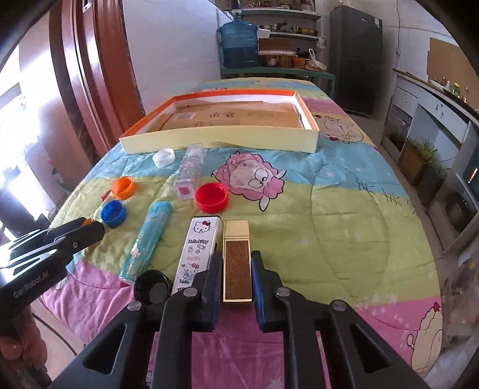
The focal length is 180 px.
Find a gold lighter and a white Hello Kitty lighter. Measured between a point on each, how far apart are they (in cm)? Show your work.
Gold lighter: at (236, 265), depth ≈ 11.1 cm
White Hello Kitty lighter: at (196, 254), depth ≈ 12.7 cm
Gap in the image plane ≈ 2.9 cm
Depth gap = 12.7 − 11.1 = 1.6 cm
Straight-line distance = √(gap in the image plane² + depth gap²) = √(2.9² + 1.6²) = 3.3 cm
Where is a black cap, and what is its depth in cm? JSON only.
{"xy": [152, 288], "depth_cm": 12.1}
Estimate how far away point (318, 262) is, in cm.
12.5
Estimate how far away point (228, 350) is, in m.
0.089
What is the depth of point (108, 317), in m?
0.100
